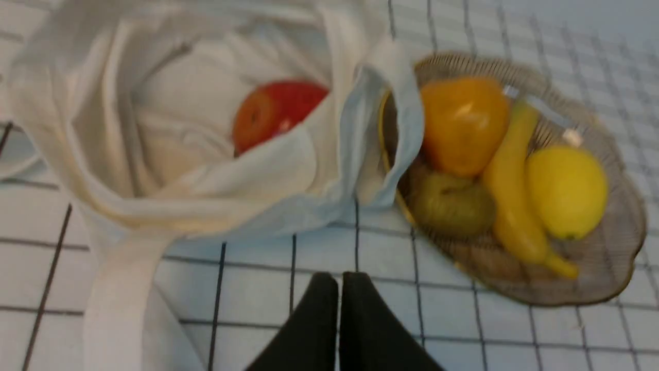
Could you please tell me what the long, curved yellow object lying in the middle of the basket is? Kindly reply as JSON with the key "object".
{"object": "banana"}
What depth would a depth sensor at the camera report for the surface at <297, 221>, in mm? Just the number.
252
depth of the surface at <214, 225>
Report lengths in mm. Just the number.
235
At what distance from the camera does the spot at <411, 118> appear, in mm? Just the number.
259
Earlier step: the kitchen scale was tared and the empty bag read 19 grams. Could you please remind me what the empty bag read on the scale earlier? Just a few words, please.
19 grams
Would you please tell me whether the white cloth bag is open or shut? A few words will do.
It is open.
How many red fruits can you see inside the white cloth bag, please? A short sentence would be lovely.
There is one red fruit inside the bag.
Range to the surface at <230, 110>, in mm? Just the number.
341
